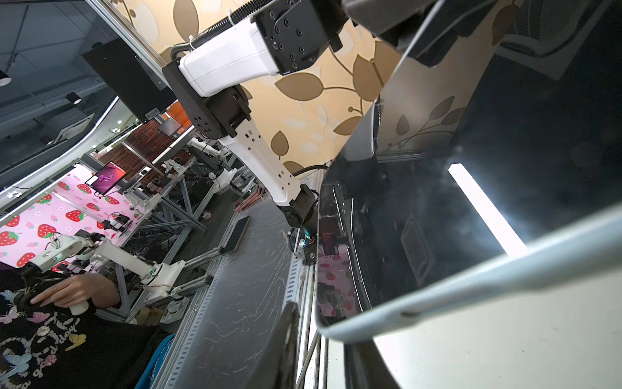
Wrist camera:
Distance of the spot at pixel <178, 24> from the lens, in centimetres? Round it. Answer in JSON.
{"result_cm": 61}
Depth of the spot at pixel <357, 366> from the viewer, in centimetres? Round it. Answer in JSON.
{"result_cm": 6}
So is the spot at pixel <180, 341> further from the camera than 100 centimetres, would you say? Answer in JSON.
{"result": false}
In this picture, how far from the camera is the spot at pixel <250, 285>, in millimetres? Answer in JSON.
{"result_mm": 640}
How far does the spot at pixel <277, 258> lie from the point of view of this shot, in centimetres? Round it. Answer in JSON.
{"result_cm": 64}
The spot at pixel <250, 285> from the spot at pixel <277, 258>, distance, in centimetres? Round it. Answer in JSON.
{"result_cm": 11}
